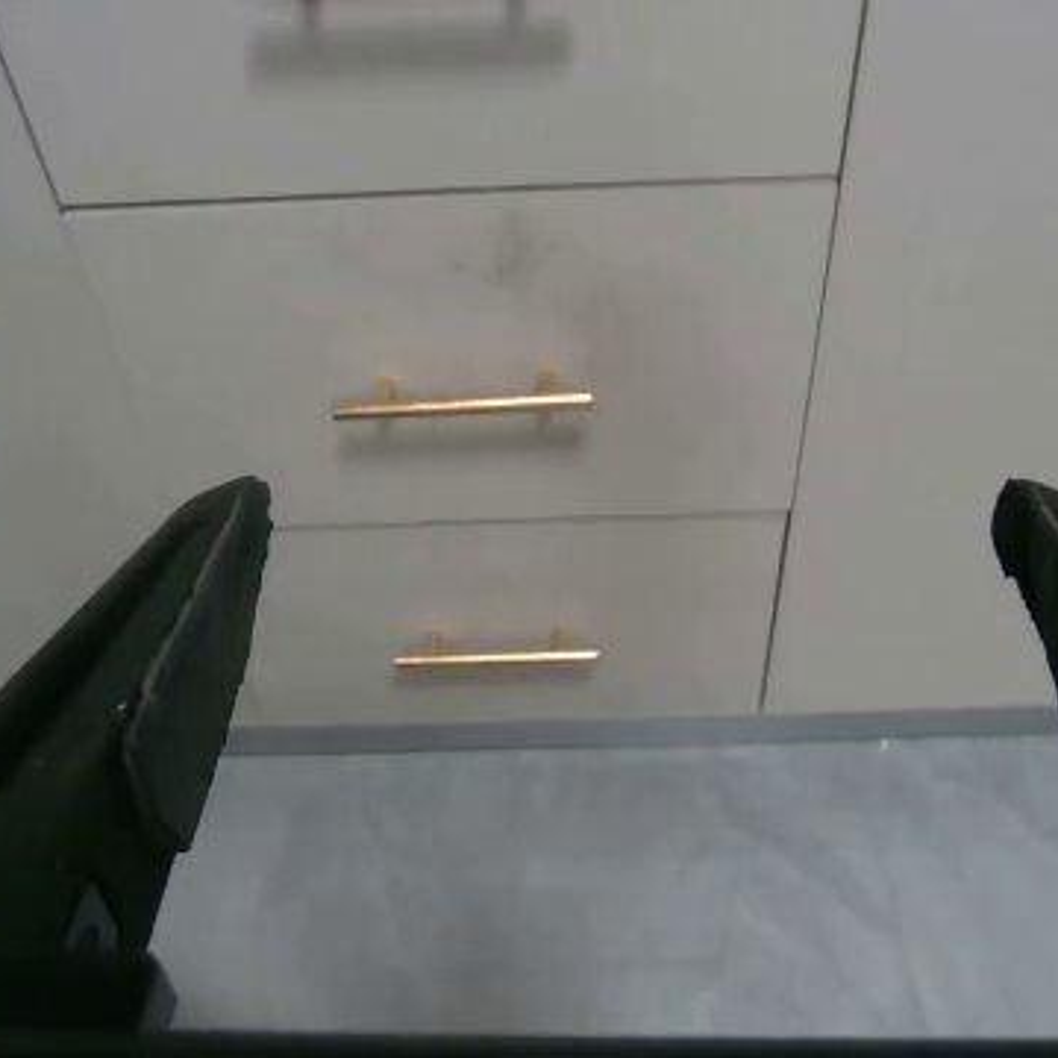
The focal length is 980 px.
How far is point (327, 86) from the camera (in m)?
0.450
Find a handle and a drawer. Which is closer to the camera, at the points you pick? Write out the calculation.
Handle: pixel (568, 650), depth ≈ 70.9 cm
Drawer: pixel (198, 101), depth ≈ 45.6 cm
Comparison: 45.6 < 70.9
Closer to the camera: drawer
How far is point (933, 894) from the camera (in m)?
0.761
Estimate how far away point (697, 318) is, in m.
0.527
